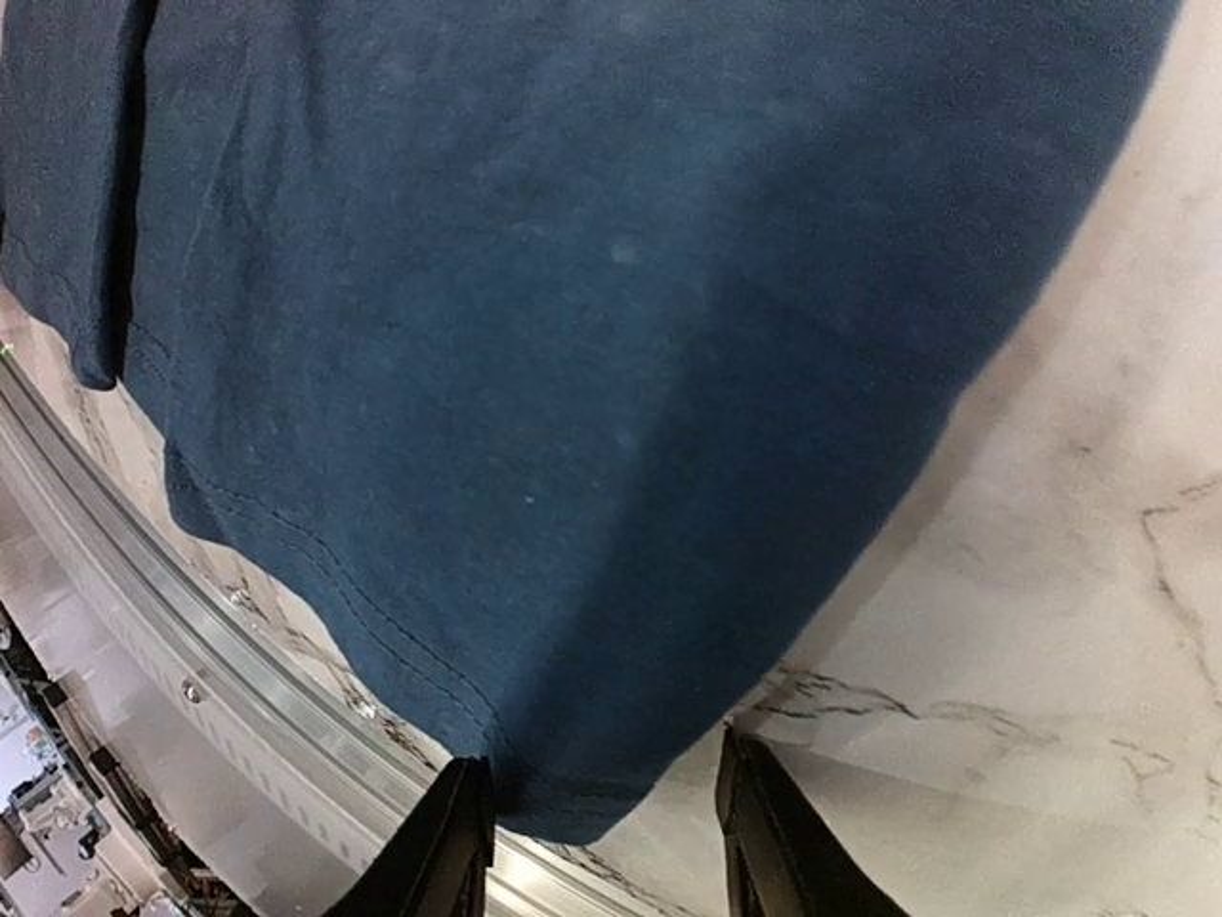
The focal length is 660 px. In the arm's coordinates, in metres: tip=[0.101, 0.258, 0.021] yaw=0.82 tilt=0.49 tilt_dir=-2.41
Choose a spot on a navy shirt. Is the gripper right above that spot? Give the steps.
Navy shirt: at (548, 329)
Going straight down, the gripper lands at: (613, 771)
Offset right in the image ≈ -0.009 m
Offset up in the image ≈ 0.068 m
Image right, in the arm's axes = (cos(yaw), sin(yaw)) = (cos(0.82), sin(0.82)) = (0.682, 0.731)
Image up, in the arm's axes = (-sin(yaw), cos(yaw)) = (-0.731, 0.682)
Move = offset right · image right + offset up · image up = -0.009 · (0.682, 0.731) + 0.068 · (-0.731, 0.682) = (-0.056, 0.040) m
Target = tip + move = (0.101, 0.258) + (-0.056, 0.040) = (0.045, 0.298) m
Distance to move = √((-0.056)² + 0.040²) = 0.069 m
Lined up (within 0.02 m)? 0.069 ≥ 0.02, so no
